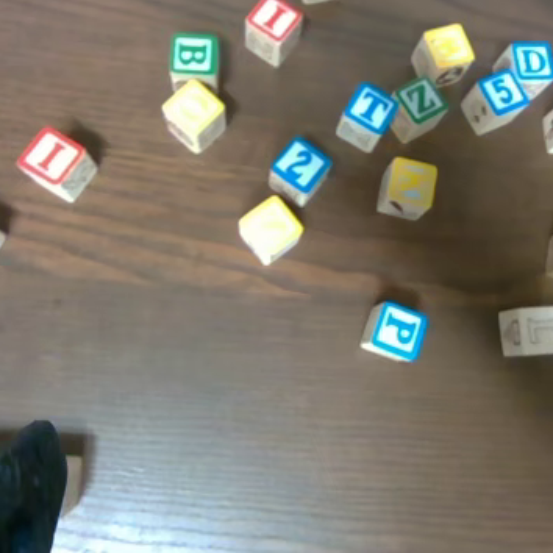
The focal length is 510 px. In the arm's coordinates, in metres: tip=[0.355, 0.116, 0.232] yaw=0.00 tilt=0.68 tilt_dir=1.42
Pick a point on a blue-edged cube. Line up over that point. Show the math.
Blue-edged cube: at (396, 325)
Where the gripper would land: (264, 413)
Error right in the picture ≈ 0.080 m
Error up in the picture ≈ 0.054 m
Picture right, in the arm's axes = (cos(yaw), sin(yaw)) = (cos(0.00), sin(0.00)) = (1.000, 0.000)
Picture up, in the arm's axes = (-sin(yaw), cos(yaw)) = (0.000, 1.000)
Move = error right × picture right + error up × picture up = 0.080 × (1.000, 0.000) + 0.054 × (0.000, 1.000) = (0.080, 0.054) m
Target = tip + move = (0.355, 0.116) + (0.080, 0.054) = (0.435, 0.170) m
Distance to move = √(0.080² + 0.054²) = 0.097 m
Lined up to begin with (within 0.02 m)? 0.097 ≥ 0.02, so no
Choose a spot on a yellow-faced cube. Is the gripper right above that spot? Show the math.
Yellow-faced cube: at (194, 108)
Where the gripper would land: (264, 413)
Error right in the picture ≈ -0.051 m
Error up in the picture ≈ 0.192 m
Picture right, in the arm's axes = (cos(yaw), sin(yaw)) = (cos(0.00), sin(0.00)) = (1.000, 0.000)
Picture up, in the arm's axes = (-sin(yaw), cos(yaw)) = (0.000, 1.000)
Move = error right × picture right + error up × picture up = -0.051 × (1.000, 0.000) + 0.192 × (0.000, 1.000) = (-0.051, 0.192) m
Target = tip + move = (0.355, 0.116) + (-0.051, 0.192) = (0.304, 0.308) m
Distance to move = √((-0.051)² + 0.192²) = 0.199 m
Lined up (within 0.02 m)? 0.199 ≥ 0.02, so no
